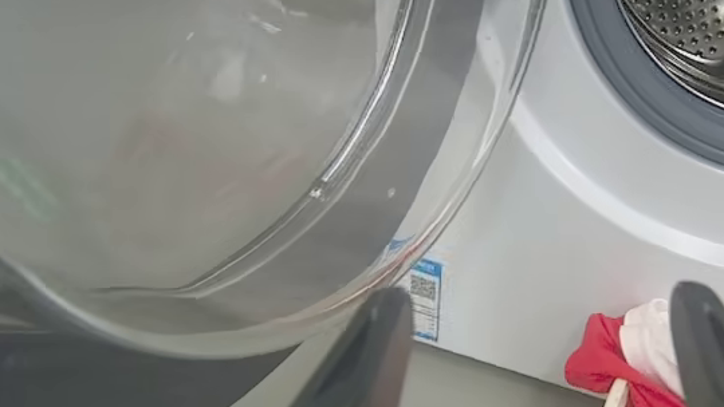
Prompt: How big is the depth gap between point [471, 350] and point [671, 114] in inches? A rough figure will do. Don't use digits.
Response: Six inches

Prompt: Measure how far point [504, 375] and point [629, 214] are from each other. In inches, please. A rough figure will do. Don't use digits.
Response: Nine inches

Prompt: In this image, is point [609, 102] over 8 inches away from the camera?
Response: Yes

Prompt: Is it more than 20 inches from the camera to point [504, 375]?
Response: Yes

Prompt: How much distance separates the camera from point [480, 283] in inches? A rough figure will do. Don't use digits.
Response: Twenty-three inches

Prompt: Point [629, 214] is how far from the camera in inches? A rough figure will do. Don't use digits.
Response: Twenty-one inches

